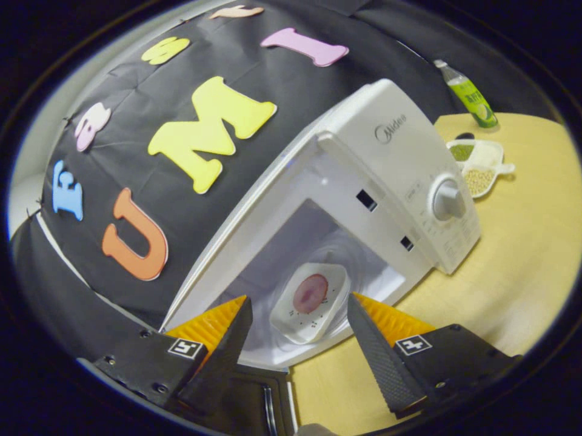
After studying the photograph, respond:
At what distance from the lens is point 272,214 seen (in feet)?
0.483

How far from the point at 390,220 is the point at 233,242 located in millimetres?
144

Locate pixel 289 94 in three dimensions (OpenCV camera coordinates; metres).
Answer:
(-0.006, -0.419, 0.476)

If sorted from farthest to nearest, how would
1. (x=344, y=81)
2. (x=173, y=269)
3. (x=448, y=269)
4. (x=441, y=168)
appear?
(x=173, y=269), (x=344, y=81), (x=448, y=269), (x=441, y=168)

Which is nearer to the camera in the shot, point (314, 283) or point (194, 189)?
point (314, 283)

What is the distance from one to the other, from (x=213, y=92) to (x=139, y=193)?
0.432 meters

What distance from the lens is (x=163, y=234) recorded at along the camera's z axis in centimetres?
52.3

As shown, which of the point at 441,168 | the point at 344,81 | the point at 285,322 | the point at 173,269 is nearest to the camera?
the point at 441,168

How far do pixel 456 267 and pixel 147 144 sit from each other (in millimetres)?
801

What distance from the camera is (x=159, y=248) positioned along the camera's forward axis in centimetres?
53.2

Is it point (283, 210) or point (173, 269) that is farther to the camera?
point (173, 269)

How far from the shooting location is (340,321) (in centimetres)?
23.3

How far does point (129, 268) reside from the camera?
535mm

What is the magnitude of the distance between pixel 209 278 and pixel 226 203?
0.400m

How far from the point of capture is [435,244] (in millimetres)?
152

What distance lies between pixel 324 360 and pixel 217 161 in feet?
1.912

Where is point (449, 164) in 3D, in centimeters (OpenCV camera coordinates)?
(13.5, -5.3, 12.0)

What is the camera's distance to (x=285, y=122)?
19.76 inches

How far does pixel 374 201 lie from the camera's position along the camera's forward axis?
16.1cm

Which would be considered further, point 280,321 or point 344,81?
point 344,81

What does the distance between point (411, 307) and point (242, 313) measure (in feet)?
0.753

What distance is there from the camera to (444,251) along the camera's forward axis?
0.158 m

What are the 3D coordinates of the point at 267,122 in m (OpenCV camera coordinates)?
(-0.068, -0.312, 0.500)
